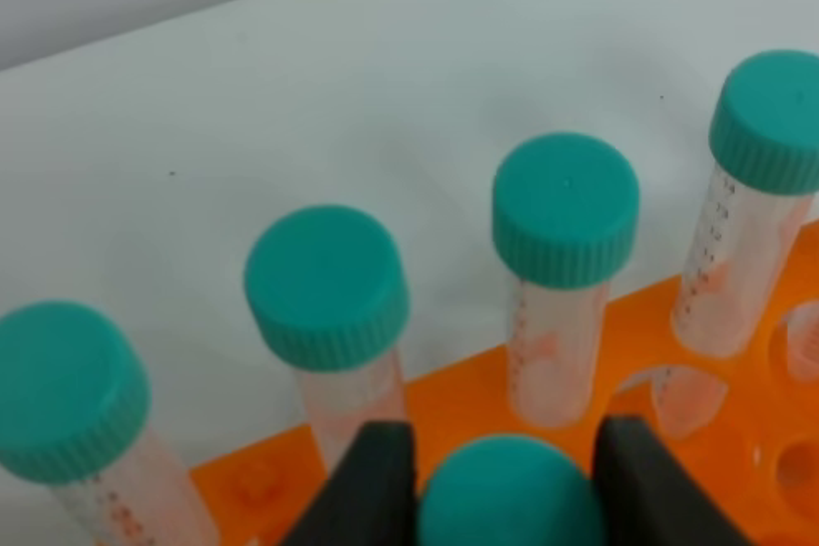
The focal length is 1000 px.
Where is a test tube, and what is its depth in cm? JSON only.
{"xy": [507, 530], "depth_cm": 10.3}
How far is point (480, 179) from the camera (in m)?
0.298
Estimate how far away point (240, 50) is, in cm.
32.8
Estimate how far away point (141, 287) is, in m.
0.278
